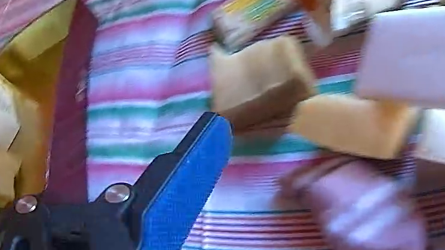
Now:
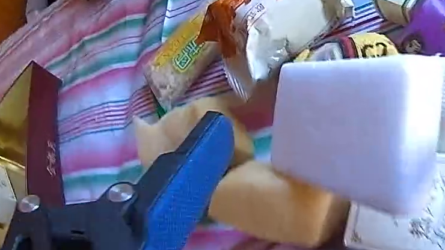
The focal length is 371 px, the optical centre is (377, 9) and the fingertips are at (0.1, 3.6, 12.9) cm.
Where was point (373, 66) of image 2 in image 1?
out of view
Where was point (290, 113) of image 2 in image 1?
[387, 45]
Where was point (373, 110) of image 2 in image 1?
out of view
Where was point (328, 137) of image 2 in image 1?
[424, 60]
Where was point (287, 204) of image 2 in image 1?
[369, 122]
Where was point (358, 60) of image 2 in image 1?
out of view
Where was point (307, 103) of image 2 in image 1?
[405, 37]
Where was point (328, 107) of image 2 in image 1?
[426, 39]
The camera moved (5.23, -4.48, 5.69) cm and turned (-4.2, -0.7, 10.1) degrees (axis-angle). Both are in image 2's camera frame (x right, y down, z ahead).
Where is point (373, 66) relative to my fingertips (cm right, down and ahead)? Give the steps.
In image 1: out of view, so can't triangulate
Depth ≈ 13.9 cm
Right of the camera = (x − centre x) × depth ÷ focal length = (373 − 377) × 13.9 ÷ 371 = -0.1 cm
Down from the camera = (y − centre y) × depth ÷ focal length = (66 − 9) × 13.9 ÷ 371 = 2.1 cm
Offset = (right, down, depth) − fingertips = (-0.1, 2.1, 13.9) − (0.1, 3.6, 12.9) = (-0.2, -1.5, 1.0) cm
Is that point where the fingertips would close? maybe
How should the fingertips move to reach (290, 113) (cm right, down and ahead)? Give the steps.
In image 1: (387, 45)
Lens distortion: small
Without the rotation = (387, 45) rotated by (4.2, 0.7, -10.1) degrees = (395, 15)
Parallax in x = 395 − 290 = 105 px
Pixels from centre = 395 − 377 = 18 px
Depth = (focal length × move right − pixels from centre × move ahead) ÷ parallax = (371 × 5.23 − 18 × 5.69) ÷ 105 = (1940.33 − 102.42) ÷ 105 = 1837.91 ÷ 105 = 17.5 cm
Right of the camera ≈ -4.3 cm
Down from the camera ≈ 5.1 cm
Offset = (right, down, depth) − fingertips = (-4.3, 5.1, 17.5) − (0.1, 3.6, 12.9) = (-4.4, 1.5, 4.6) cm
Is that point where the fingertips would close? no
